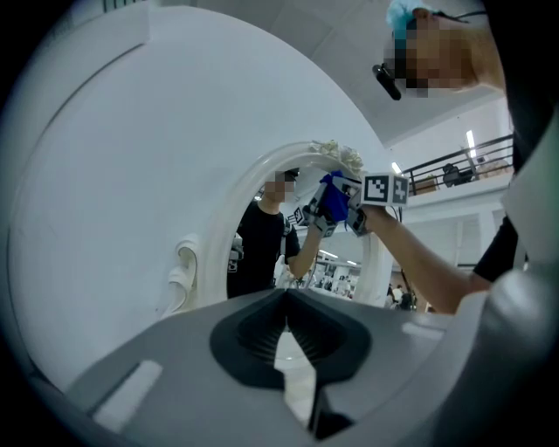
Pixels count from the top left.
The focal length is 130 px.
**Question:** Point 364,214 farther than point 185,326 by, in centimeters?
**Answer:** 24.1 centimeters.

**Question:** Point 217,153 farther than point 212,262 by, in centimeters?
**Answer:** 3.2 centimeters.

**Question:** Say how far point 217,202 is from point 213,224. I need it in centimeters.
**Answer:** 4.4 centimeters.

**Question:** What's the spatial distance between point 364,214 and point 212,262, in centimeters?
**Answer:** 33.5 centimeters.

